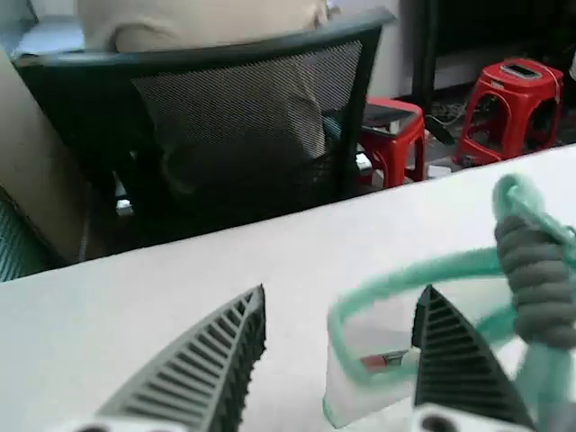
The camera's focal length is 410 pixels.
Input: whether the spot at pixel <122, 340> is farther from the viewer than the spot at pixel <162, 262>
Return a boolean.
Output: false
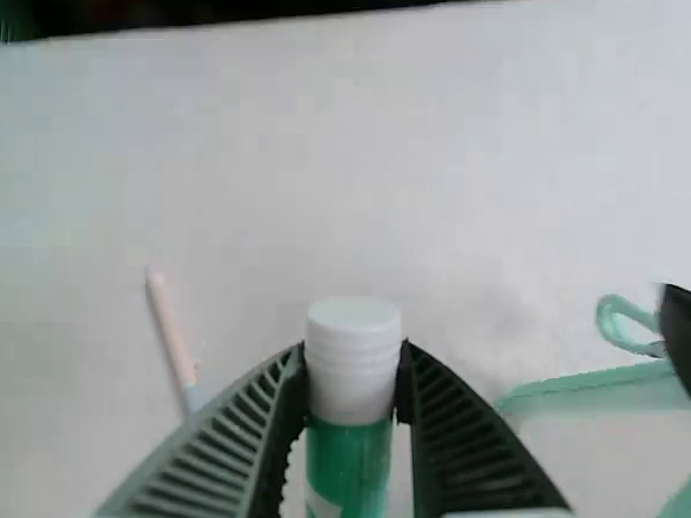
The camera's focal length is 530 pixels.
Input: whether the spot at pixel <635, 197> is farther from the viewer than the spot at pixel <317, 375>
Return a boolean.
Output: true
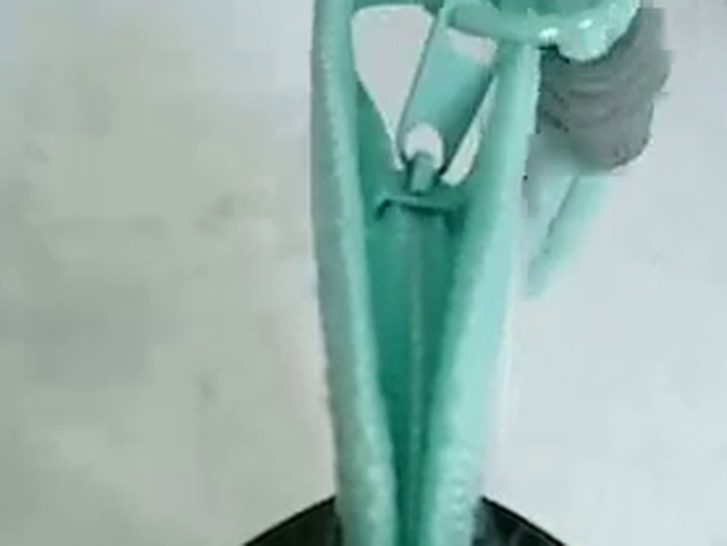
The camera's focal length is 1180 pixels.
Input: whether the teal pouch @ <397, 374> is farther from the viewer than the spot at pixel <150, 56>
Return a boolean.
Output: false
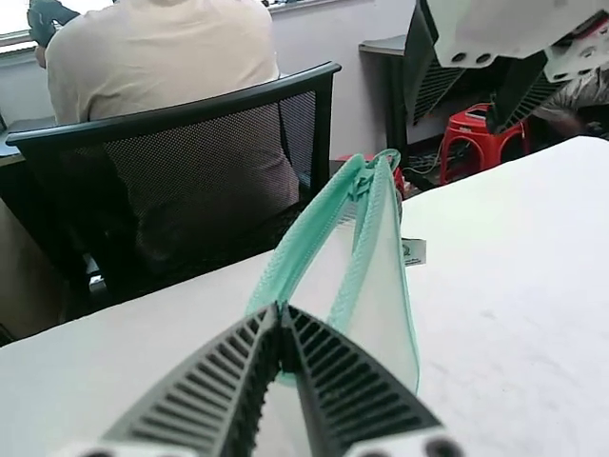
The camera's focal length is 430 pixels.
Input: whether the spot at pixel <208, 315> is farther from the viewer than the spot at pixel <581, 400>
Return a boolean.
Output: true
